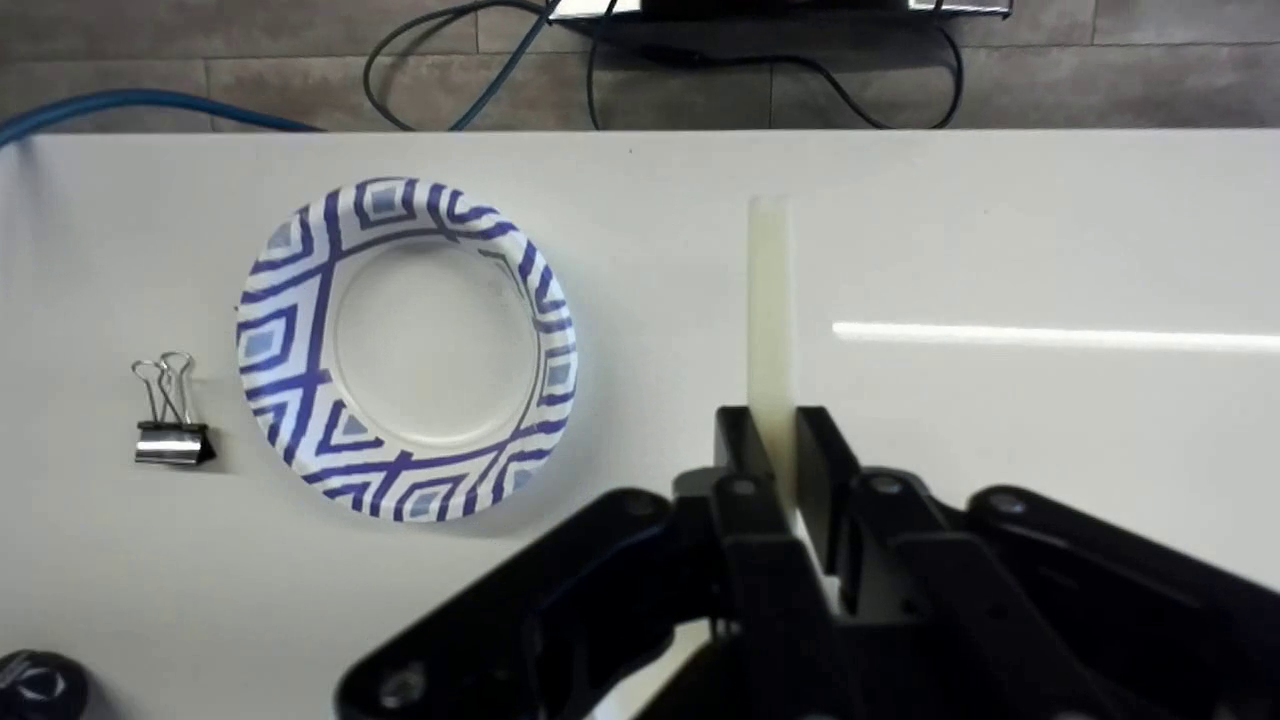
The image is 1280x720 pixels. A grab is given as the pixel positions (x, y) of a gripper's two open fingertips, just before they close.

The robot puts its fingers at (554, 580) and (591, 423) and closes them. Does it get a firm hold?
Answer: No

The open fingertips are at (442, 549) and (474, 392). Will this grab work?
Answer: Yes

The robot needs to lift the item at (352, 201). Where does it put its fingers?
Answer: [[362, 169], [397, 264]]

